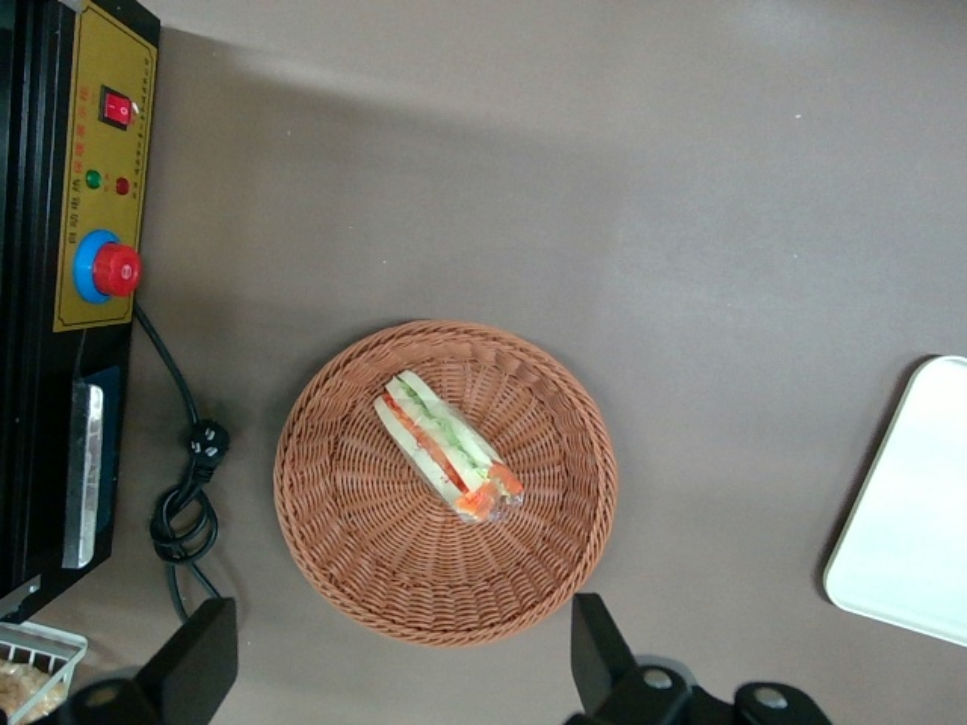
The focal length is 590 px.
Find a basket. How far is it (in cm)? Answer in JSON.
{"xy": [417, 574], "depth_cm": 55.5}
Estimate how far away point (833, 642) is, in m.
0.59
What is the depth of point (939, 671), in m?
0.59
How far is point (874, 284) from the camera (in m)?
0.53
